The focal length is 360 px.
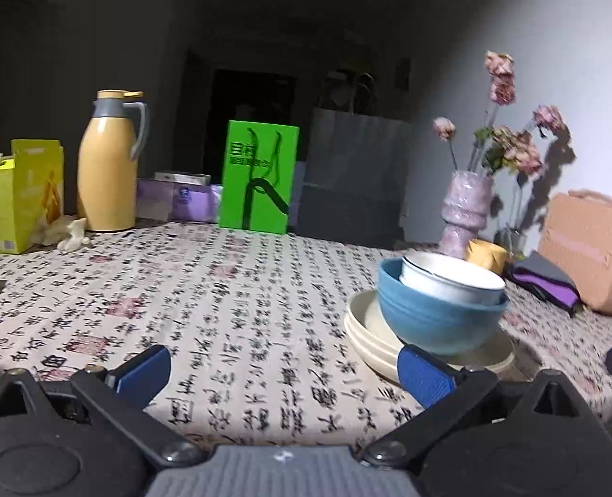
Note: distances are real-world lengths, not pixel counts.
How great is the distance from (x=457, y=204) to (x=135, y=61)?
2.90 m

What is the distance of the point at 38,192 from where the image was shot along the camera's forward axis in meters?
0.54

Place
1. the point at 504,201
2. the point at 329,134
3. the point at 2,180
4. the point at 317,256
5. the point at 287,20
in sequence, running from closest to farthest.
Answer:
the point at 2,180, the point at 317,256, the point at 329,134, the point at 504,201, the point at 287,20

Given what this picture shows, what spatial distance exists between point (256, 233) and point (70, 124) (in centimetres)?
282.7

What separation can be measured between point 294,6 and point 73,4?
234.4 centimetres

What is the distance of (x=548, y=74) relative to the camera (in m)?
0.94

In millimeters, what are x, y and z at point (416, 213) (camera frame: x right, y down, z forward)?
(708, -226, 2201)

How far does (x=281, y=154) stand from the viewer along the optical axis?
2.843 feet

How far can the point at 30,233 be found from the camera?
51.5cm

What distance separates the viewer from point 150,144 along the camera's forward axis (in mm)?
2876

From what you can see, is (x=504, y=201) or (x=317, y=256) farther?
(x=504, y=201)

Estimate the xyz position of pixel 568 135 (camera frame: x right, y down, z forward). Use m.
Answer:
(0.854, -0.370, 0.876)

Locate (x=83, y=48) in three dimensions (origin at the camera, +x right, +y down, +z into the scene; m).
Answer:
(-1.958, -1.831, 2.365)

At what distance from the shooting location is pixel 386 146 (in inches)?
33.49

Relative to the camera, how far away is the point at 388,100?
293.9 cm

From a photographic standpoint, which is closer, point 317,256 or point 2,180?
point 2,180

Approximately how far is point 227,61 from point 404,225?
3.32 metres

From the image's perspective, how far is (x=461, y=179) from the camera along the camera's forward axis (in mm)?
905

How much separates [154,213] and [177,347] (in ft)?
2.00

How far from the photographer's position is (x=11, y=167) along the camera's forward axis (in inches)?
17.23

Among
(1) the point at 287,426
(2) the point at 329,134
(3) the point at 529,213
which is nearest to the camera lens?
(1) the point at 287,426

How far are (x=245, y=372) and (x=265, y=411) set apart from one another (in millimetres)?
57

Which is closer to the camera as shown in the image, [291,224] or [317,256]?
[317,256]
